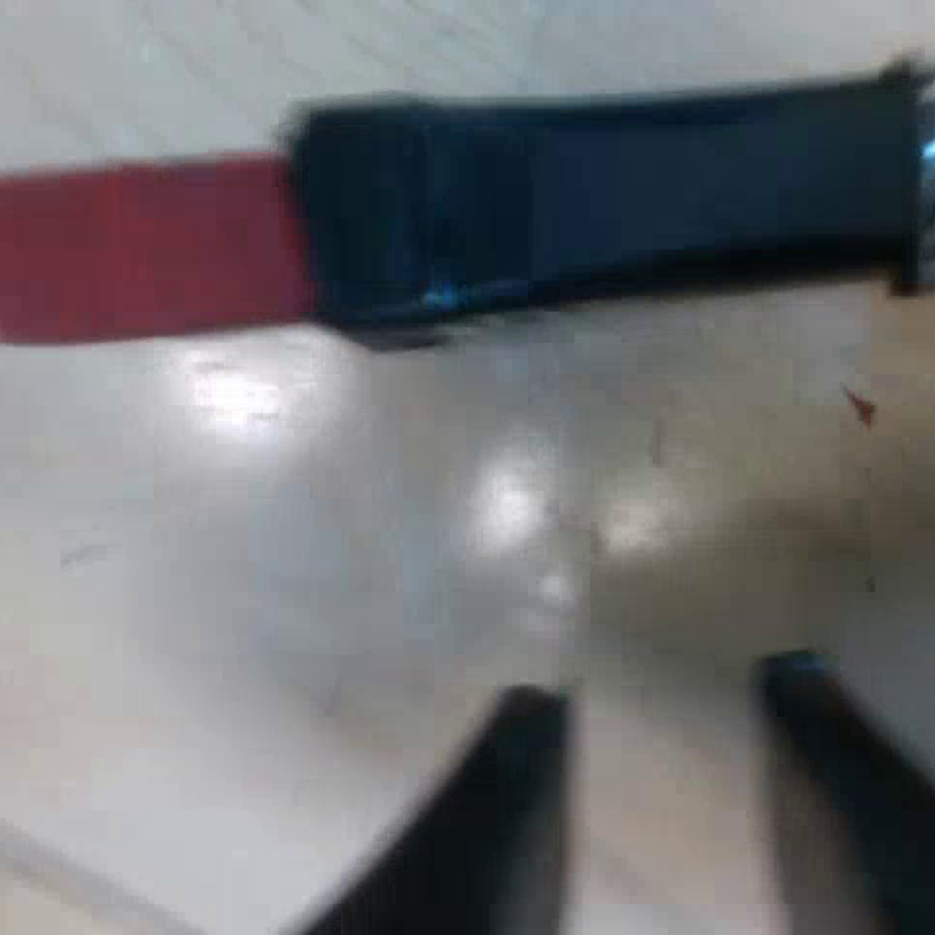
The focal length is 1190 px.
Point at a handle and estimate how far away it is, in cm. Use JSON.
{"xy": [450, 213], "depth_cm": 13.3}
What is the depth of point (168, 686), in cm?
19.1
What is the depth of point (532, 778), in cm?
9.4
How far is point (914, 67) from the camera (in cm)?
14.4
